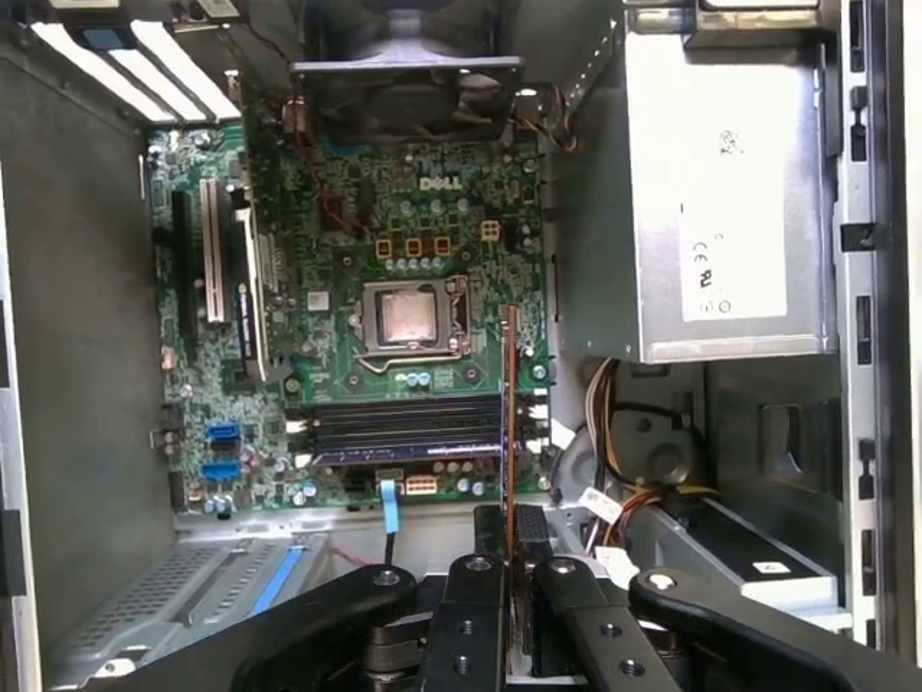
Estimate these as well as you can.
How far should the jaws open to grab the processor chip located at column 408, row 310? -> 3.3 cm
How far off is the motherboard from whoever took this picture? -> 36.1 cm
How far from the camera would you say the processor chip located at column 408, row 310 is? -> 35.8 cm
